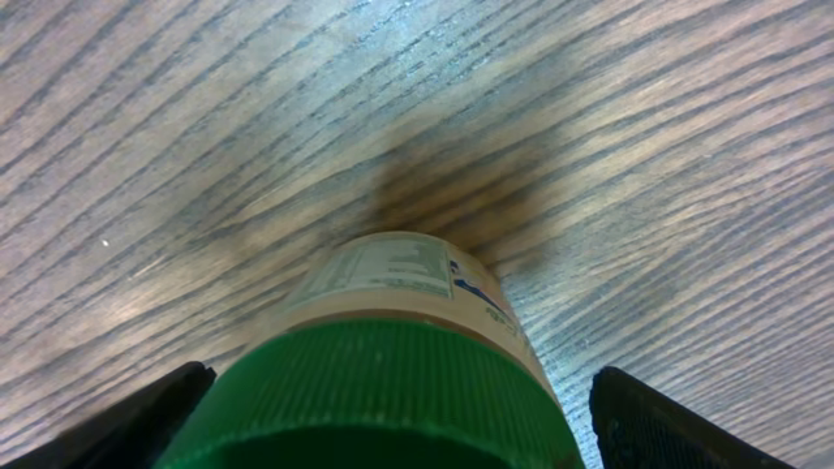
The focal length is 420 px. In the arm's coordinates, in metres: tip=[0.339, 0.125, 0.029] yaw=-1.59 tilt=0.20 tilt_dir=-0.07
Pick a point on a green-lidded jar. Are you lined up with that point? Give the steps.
Green-lidded jar: pixel (392, 379)
Where the gripper would land: (412, 319)
Offset right in the picture ≈ -0.002 m
Offset up in the picture ≈ 0.022 m (as if seen from straight overhead; perspective puts the point's pixel below the landing spot)
Picture right, in the arm's axes = (cos(yaw), sin(yaw)) = (cos(-1.59), sin(-1.59)) = (-0.019, -1.000)
Picture up, in the arm's axes = (-sin(yaw), cos(yaw)) = (1.000, -0.019)
Move = offset right * picture right + offset up * picture up = -0.002 * (-0.019, -1.000) + 0.022 * (1.000, -0.019) = (0.022, 0.002) m
Goal = tip + move = (0.339, 0.125) + (0.022, 0.002) = (0.361, 0.127) m
Distance to move = sqrt(0.022^2 + 0.002^2) = 0.022 m
Lined up (within 0.02 m)? 0.022 >= 0.02, so no
